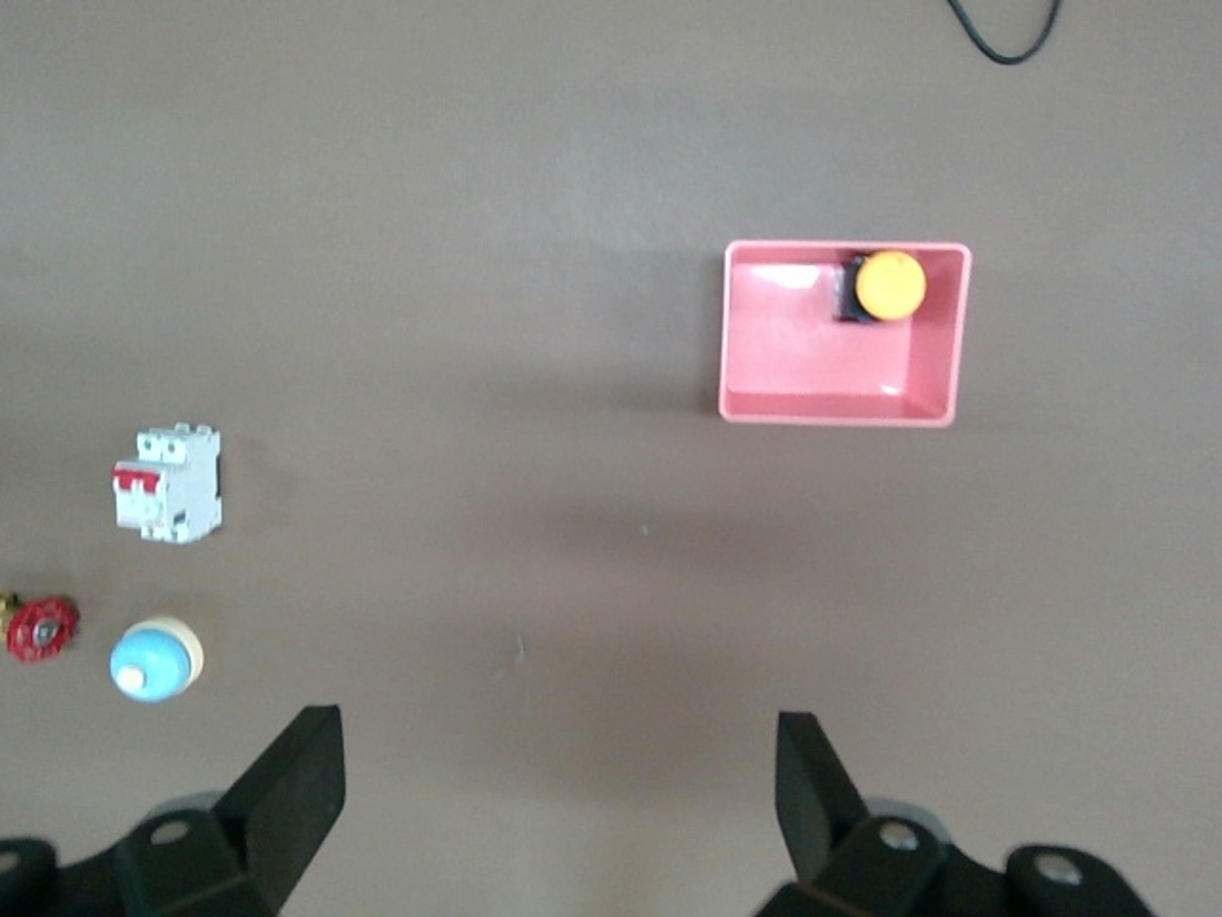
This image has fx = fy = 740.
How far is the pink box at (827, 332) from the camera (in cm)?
47.1
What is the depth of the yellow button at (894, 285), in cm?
44.0
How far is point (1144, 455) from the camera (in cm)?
51.7
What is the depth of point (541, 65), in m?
0.490
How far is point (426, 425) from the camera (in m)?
0.546
